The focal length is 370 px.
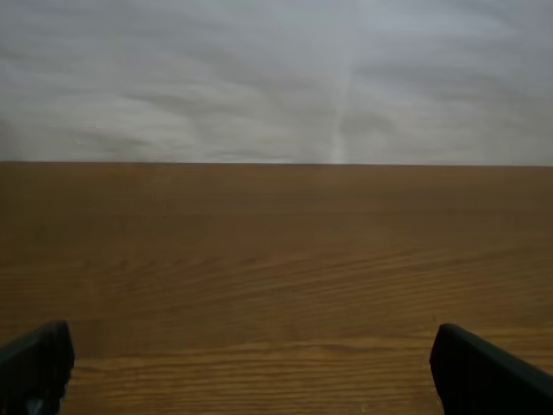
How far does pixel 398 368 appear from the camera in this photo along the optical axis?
1.018ft

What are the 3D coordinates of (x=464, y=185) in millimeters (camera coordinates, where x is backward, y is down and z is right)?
(-663, -38, 320)

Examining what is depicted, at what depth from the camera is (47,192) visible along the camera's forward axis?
0.495m

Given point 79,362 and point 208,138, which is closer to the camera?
point 79,362

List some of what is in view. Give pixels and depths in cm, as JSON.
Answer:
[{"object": "pale sheet", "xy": [255, 68], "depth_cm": 58.0}]

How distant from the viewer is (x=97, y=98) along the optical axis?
0.554m

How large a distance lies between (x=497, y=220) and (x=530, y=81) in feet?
0.977

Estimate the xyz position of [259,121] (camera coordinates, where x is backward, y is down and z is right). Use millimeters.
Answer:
(-624, -143, -30)

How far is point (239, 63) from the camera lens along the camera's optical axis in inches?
22.48

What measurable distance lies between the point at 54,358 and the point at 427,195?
60.1 centimetres

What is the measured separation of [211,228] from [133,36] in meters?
0.307

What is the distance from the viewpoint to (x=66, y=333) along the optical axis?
0.313 feet

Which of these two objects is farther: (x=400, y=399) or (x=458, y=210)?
(x=458, y=210)

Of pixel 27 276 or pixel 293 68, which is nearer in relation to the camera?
pixel 27 276

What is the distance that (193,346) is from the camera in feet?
0.998

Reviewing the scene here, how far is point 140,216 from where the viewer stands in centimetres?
46.7

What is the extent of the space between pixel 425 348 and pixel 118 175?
1.552 ft

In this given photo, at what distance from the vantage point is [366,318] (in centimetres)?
35.7
